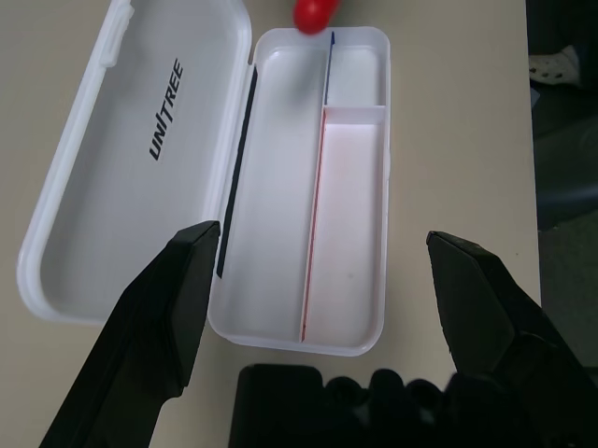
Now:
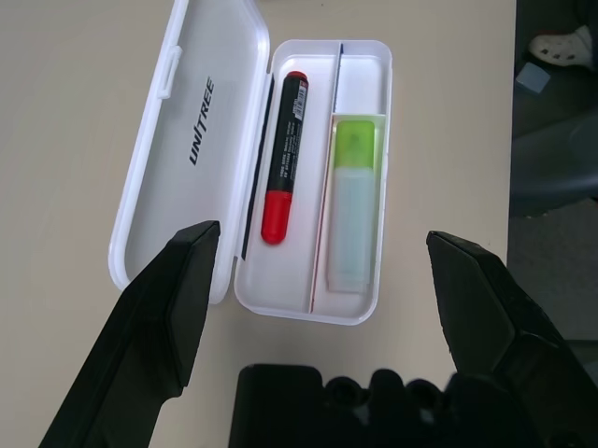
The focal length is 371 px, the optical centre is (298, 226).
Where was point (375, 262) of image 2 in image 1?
[379, 278]
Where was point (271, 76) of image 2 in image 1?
[253, 67]
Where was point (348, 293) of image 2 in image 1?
[348, 316]
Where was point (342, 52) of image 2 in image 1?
[333, 42]
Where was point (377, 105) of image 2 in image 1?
[375, 97]
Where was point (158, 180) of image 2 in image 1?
[102, 173]
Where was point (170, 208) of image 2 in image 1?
[120, 210]
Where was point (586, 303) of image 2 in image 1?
[594, 324]
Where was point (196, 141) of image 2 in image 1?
[159, 131]
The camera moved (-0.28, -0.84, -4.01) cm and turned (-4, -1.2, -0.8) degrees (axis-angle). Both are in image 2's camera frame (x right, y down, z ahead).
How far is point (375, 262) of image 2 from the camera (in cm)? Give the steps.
Match in image 1: (379, 278)
Lens distortion: small
Without the rotation = (379, 278) rotated by (4, 1.2, 0.8) degrees = (386, 253)
Parallax in x = 386 − 375 = 11 px
Pixels from centre = 386 − 298 = 88 px
Depth = (focal length × move right − pixels from centre × move ahead) / parallax = (371 × (-0.28) − 88 × (-4.01)) / 11 = (-103.88 − (-352.88)) / 11 = 249 / 11 = 22.6 cm
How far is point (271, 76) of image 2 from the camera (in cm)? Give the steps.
Match in image 1: (253, 67)
Lens distortion: small
Without the rotation = (253, 67) rotated by (4, 1.2, 0.8) degrees = (262, 35)
Parallax in y = 35 − 76 = -41 px
Pixels from centre = 35 − 226 = -191 px
Depth = (focal length × move down − pixels from centre × move ahead) / parallax = (371 × (-0.84) − (-191) × (-4.01)) / (-41) = (-311.64 − 765.91) / (-41) = -1077.55 / (-41) = 26.3 cm
